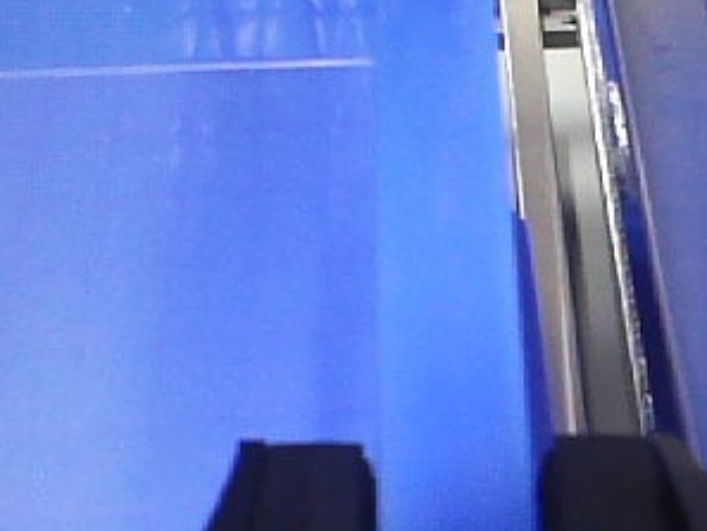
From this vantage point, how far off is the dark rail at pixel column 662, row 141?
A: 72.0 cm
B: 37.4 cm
B
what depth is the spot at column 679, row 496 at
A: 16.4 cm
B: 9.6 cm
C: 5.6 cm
B
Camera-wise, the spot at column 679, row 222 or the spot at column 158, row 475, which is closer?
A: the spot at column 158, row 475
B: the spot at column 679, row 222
A
